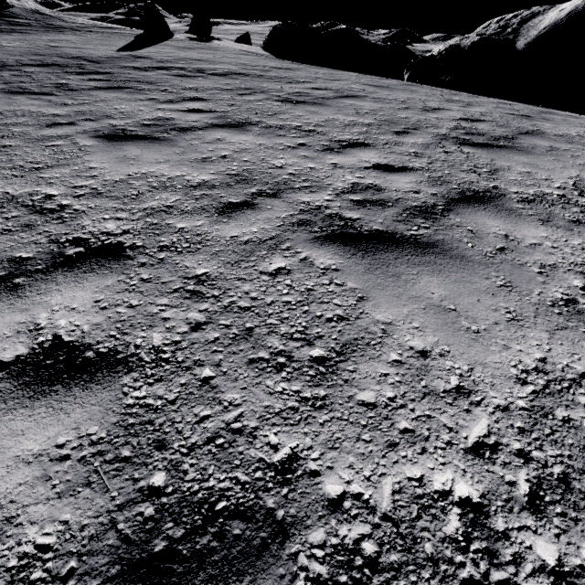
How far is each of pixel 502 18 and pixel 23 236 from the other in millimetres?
26866

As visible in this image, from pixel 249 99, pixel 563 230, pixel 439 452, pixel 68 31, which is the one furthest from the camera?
pixel 68 31

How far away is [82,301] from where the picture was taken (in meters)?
1.94

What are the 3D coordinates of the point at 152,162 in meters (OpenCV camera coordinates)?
(-1.80, -1.68, 3.76)

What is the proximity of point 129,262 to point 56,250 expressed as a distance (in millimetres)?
631

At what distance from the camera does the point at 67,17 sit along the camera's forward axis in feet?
67.3

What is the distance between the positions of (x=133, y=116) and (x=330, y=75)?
810 centimetres

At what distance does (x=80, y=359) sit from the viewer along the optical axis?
1.61m

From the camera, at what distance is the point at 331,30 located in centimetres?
1770

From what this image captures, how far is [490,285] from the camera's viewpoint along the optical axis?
2244 millimetres

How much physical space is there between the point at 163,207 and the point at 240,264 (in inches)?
49.3

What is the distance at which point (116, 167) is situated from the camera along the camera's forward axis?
358 cm

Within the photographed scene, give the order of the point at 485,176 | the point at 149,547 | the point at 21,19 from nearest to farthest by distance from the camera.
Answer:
1. the point at 149,547
2. the point at 485,176
3. the point at 21,19

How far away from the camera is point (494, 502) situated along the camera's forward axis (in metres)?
1.21

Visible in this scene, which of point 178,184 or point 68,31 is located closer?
point 178,184

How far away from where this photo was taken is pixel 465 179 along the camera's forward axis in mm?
3848

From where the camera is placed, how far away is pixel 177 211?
286 cm

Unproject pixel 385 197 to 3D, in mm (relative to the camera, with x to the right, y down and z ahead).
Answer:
(1048, -1069, 3305)

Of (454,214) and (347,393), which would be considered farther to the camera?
(454,214)

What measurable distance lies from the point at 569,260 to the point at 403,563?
9.24ft

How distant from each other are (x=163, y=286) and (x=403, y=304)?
1699 millimetres

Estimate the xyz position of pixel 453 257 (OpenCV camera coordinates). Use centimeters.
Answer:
(138, -30, 250)

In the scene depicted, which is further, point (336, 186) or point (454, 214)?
point (336, 186)
